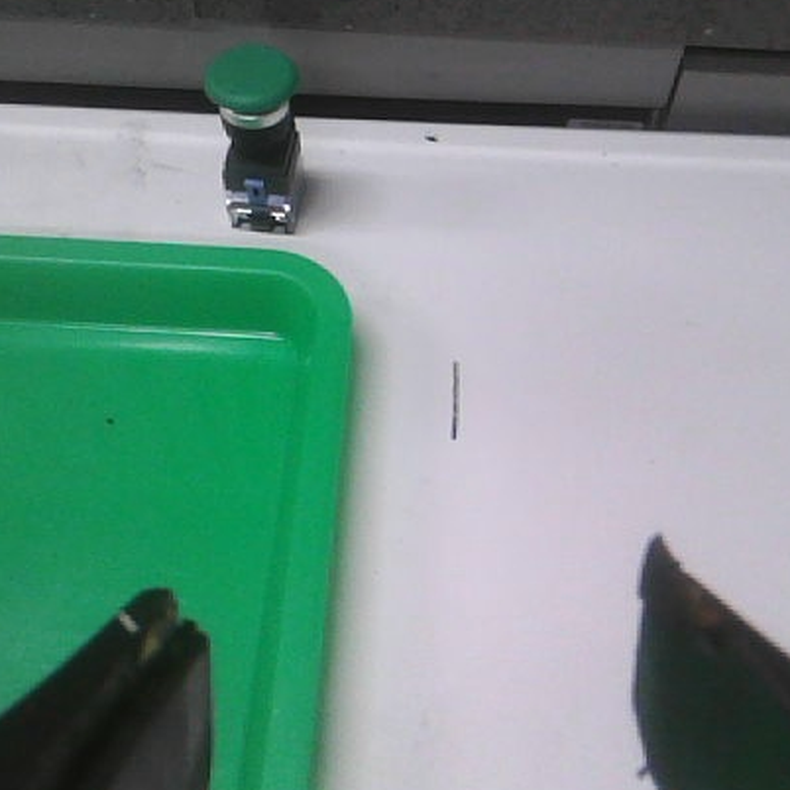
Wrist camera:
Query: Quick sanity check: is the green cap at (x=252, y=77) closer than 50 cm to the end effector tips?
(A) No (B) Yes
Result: (B)
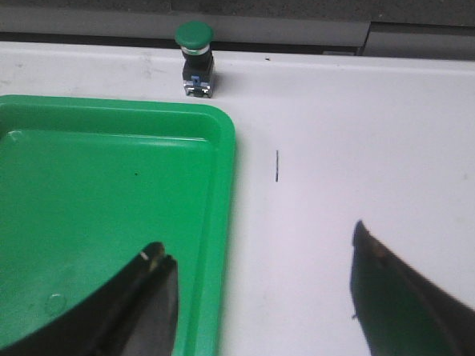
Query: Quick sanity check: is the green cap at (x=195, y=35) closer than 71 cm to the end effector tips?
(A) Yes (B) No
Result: (A)
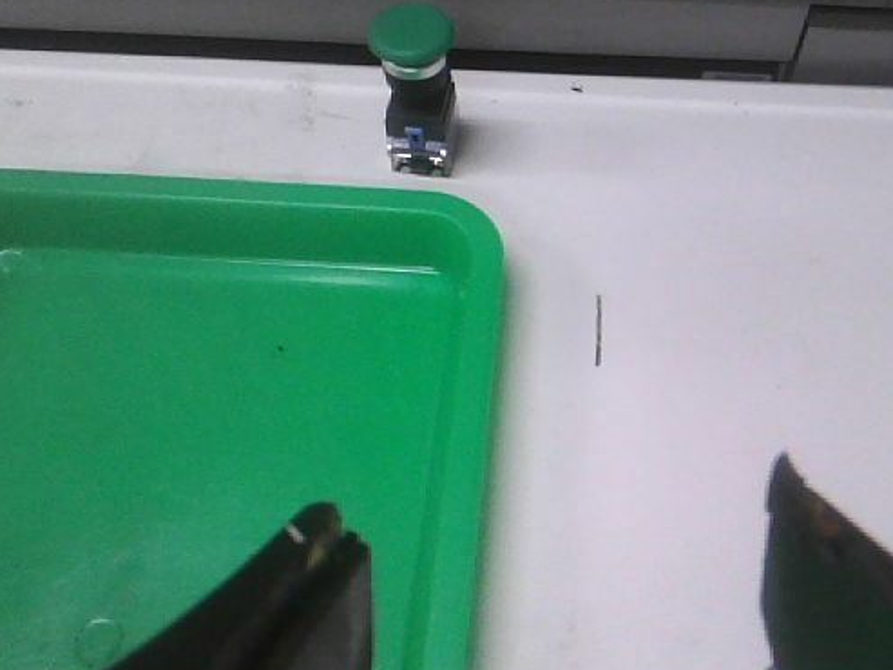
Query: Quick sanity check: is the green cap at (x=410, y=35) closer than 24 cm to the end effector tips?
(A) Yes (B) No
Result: (B)
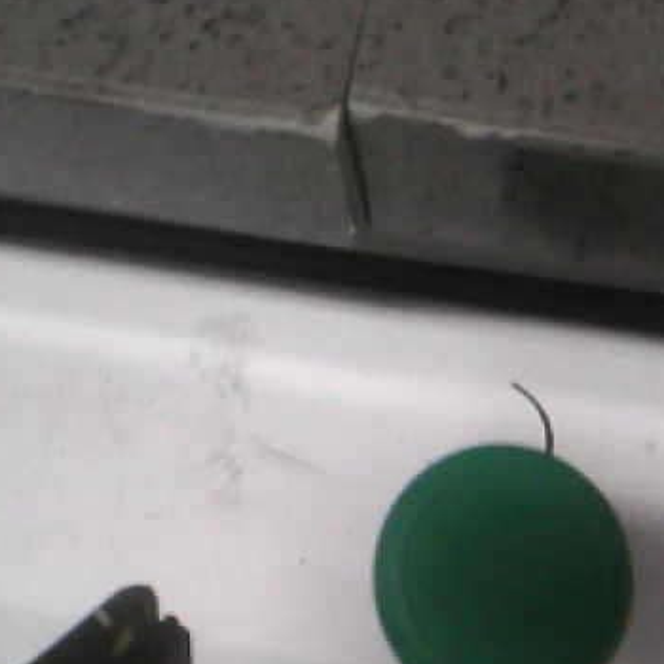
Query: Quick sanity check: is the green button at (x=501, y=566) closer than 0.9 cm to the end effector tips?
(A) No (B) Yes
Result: (A)
